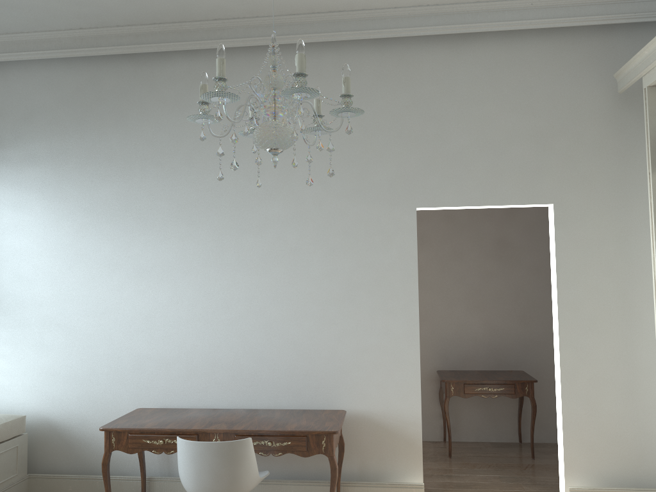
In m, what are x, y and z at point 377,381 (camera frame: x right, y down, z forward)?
(0.33, 0.91, 3.83)

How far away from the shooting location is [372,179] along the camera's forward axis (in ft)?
12.9

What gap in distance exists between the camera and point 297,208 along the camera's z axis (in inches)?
156

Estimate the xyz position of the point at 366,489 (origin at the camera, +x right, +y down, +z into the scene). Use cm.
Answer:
(25, 159, 371)

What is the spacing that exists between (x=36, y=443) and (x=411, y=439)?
2.66 m

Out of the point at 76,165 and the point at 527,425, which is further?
the point at 527,425

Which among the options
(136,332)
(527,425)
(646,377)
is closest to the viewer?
(646,377)

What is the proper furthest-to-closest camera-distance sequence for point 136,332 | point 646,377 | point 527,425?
1. point 527,425
2. point 136,332
3. point 646,377

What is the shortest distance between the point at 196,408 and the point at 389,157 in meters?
2.20

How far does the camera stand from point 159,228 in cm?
407

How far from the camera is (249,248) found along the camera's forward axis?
399 cm

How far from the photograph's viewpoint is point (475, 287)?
5381mm

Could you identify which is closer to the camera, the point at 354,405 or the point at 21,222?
the point at 354,405

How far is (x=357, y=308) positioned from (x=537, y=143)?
1643 millimetres

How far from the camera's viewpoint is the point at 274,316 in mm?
3936

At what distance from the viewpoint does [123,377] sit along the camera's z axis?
403 cm

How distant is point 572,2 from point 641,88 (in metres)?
0.73

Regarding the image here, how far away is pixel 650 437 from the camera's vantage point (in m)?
3.62

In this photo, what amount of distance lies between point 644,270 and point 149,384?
3.42 metres

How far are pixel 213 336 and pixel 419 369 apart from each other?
4.71ft

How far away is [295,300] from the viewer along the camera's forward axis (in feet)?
12.9

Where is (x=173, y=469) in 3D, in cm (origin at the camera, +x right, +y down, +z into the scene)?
(-107, 156, 395)

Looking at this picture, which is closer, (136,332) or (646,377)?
(646,377)
